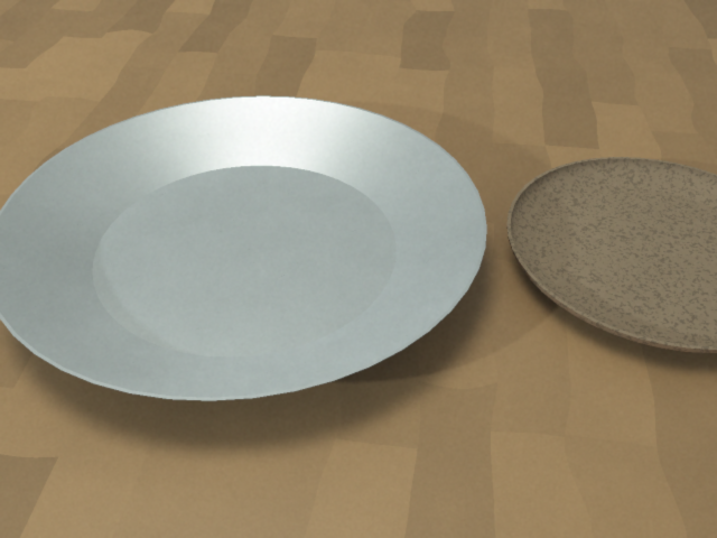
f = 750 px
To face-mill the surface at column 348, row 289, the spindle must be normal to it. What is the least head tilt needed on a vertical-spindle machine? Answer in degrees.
About 0 degrees

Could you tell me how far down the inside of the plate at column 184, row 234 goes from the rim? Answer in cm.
About 2.4 cm

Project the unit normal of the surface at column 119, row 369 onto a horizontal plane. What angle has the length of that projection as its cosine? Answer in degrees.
About 61 degrees

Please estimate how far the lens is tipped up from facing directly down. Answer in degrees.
About 49 degrees

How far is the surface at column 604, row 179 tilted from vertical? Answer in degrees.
About 66 degrees

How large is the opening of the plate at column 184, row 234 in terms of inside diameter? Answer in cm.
About 24.6 cm

